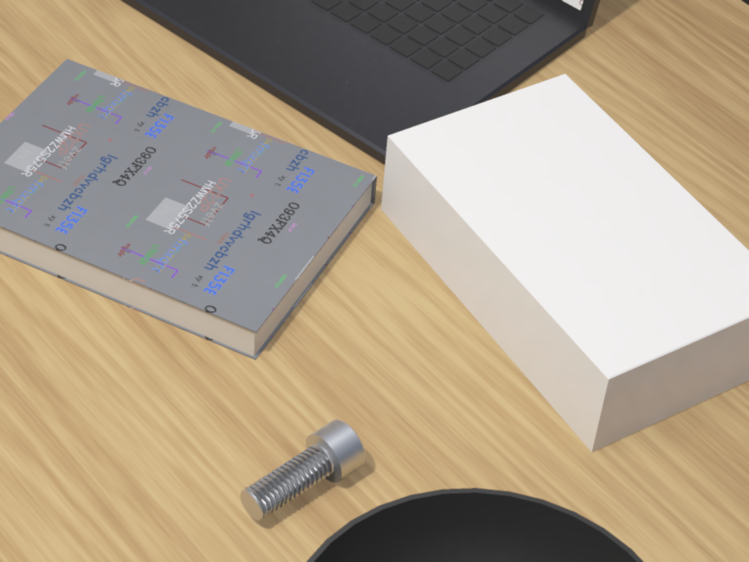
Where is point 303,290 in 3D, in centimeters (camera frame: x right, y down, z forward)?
(-4.4, 0.6, 114.5)

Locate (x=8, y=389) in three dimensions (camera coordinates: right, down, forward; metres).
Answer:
(-0.214, 0.064, 1.073)

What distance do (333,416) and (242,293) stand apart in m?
0.097

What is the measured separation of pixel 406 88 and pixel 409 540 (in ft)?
1.399

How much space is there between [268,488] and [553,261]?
0.223 metres

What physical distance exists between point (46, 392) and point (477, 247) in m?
0.270

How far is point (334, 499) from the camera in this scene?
103.2 centimetres

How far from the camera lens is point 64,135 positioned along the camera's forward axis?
3.932 feet

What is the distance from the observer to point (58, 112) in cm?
121.5

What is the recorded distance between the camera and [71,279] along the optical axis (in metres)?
1.138

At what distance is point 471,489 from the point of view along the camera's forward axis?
3.073 ft

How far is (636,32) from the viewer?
1.361 meters

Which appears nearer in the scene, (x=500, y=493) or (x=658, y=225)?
(x=500, y=493)

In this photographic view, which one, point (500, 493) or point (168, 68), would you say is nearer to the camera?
point (500, 493)

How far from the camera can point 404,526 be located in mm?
939

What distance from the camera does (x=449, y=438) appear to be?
3.507 feet

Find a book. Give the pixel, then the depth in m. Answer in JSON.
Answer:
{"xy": [171, 206], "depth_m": 1.157}

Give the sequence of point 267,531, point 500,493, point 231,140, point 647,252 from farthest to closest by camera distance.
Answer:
1. point 231,140
2. point 647,252
3. point 267,531
4. point 500,493
